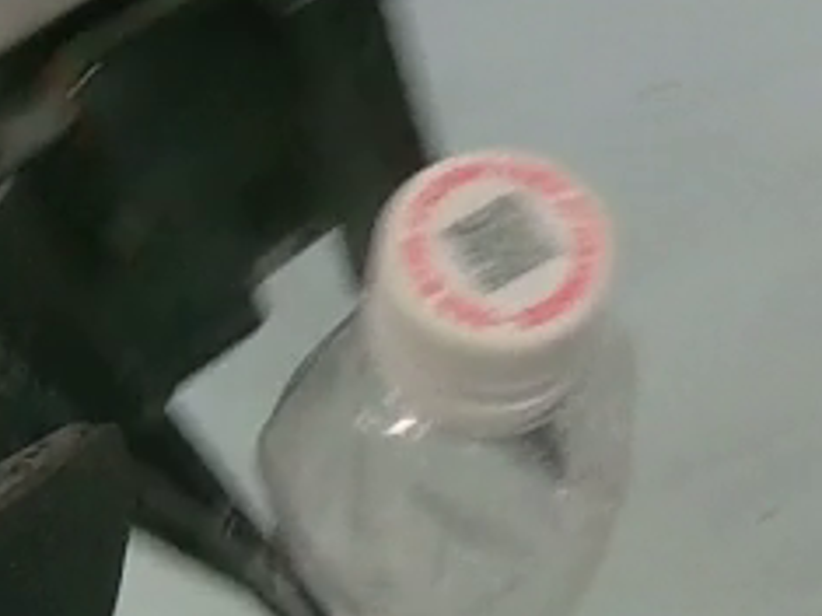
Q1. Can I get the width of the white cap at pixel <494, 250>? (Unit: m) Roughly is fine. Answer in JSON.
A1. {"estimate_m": 0.03}

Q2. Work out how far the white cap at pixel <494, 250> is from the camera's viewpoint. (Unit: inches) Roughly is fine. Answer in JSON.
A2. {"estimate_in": 7}

